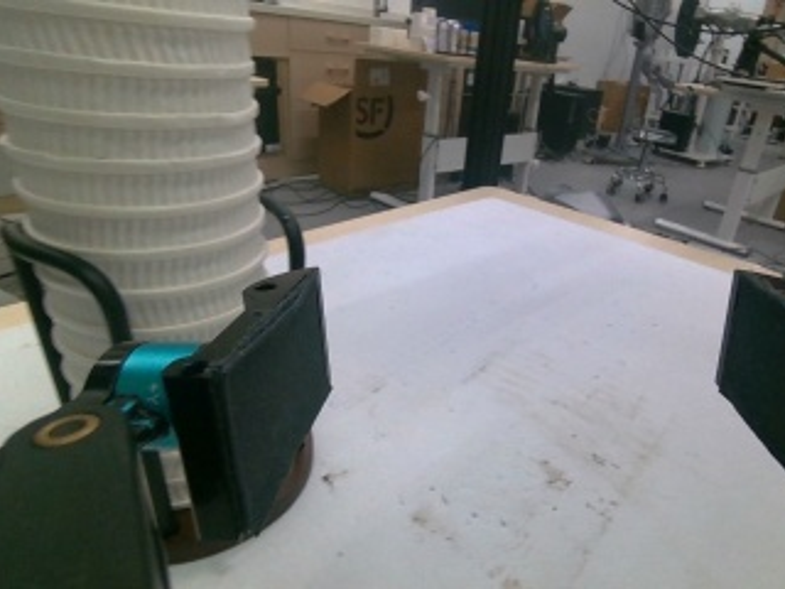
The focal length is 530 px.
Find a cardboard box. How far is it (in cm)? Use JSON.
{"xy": [374, 111], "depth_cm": 250.5}
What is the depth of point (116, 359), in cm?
7.7
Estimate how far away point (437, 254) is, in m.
0.533
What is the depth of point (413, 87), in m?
2.595
